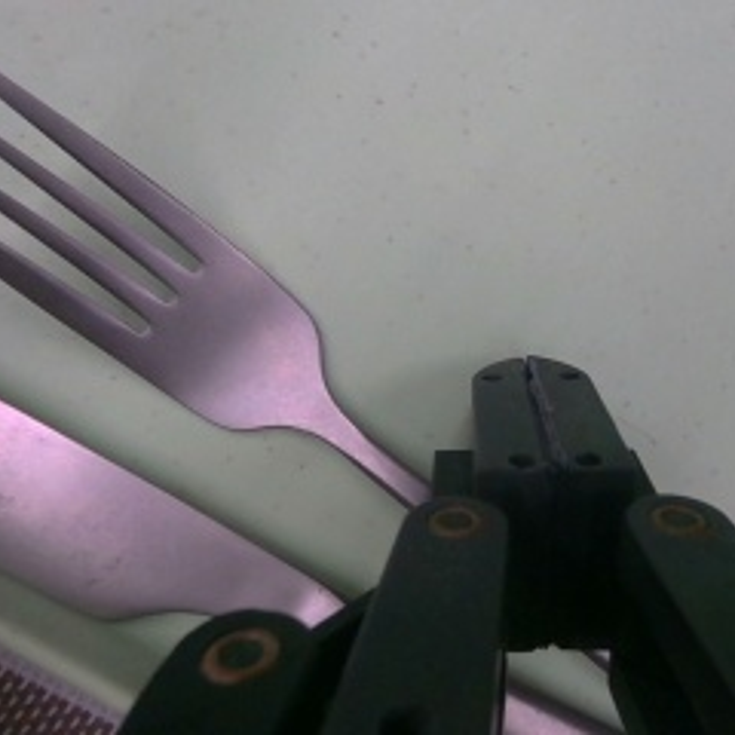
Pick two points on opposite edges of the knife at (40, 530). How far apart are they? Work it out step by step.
Real size ≈ 2.1 cm
Endpoints: (15, 576), (86, 448)
Size in pixels = sqrt((86 - 15)^2 + (576 - 448)^2) = 146 px
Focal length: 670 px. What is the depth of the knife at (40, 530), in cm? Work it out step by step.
Distance = focal length * real size / size in pixels = 670 * 2.1 / 146 = 9.6 cm
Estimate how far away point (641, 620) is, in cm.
6.8
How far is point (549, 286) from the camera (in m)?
0.114
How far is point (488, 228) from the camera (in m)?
0.112
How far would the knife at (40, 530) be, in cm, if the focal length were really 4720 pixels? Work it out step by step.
Distance = focal length * real size / size in pixels = 4720 * 2.1 / 146 = 67.9 cm
